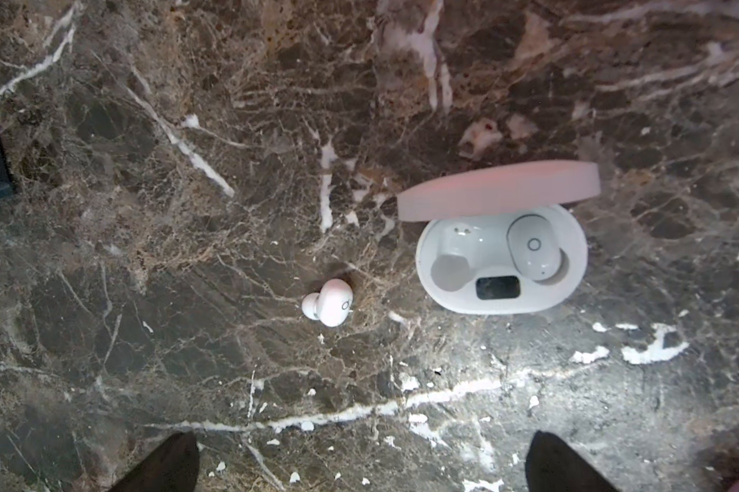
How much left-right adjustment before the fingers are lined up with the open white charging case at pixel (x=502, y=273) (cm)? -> right: 5.5
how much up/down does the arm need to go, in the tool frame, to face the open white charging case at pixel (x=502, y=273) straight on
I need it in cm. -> up: 2.0
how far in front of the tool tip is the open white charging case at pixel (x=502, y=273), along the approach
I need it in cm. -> 5.3
